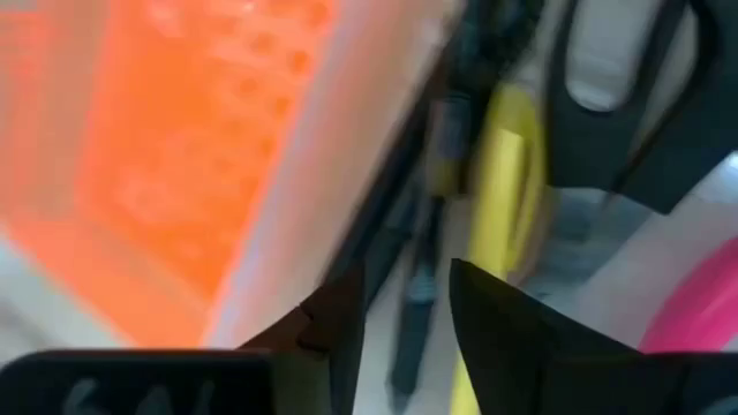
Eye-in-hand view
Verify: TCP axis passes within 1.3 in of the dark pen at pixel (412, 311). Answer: yes
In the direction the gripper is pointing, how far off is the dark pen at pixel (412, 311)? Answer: 0.007 m
